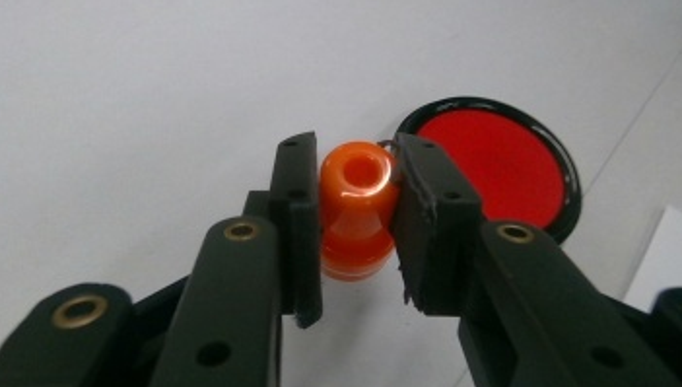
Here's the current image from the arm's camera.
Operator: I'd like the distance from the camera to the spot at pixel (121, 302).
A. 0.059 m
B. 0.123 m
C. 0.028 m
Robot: A
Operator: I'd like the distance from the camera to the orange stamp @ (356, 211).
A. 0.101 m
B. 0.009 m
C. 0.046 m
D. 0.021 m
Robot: A
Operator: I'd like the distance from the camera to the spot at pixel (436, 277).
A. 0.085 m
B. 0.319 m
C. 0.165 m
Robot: A
